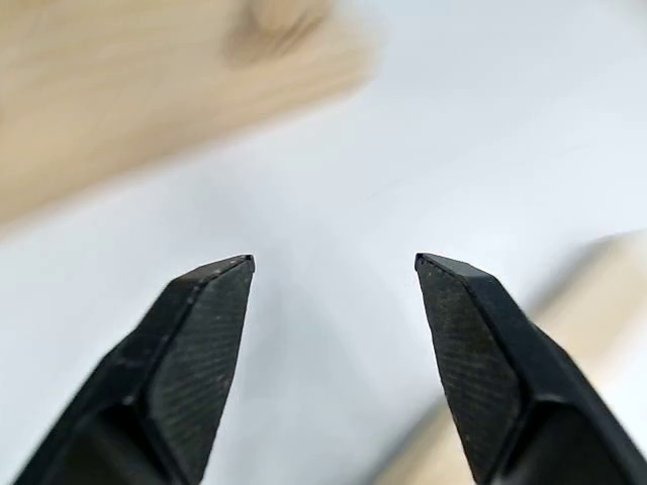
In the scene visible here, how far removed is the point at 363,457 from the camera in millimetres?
109

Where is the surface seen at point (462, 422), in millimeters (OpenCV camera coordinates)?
(30, 39, 70)

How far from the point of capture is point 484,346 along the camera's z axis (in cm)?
6.0

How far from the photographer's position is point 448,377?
3.05 inches

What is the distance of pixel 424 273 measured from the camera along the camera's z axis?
0.094m

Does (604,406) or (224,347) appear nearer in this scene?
(604,406)

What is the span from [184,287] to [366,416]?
0.269ft

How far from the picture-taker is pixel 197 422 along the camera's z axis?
64 millimetres

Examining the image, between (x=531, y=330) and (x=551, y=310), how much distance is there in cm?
11.4

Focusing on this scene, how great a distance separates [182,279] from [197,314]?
12 mm

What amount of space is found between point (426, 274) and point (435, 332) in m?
0.017

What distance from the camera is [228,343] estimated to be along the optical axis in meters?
0.081

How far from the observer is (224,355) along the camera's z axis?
78mm

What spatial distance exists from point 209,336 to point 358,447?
7.4 cm

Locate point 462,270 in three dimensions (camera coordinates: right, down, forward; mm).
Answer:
(32, 4, 76)

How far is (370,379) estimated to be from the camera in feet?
0.379

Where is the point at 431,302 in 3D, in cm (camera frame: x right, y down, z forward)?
(2.9, 1.4, 8.8)

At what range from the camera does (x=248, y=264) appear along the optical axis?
0.095 meters

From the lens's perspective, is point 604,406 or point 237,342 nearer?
point 604,406

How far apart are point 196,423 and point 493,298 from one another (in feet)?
0.220
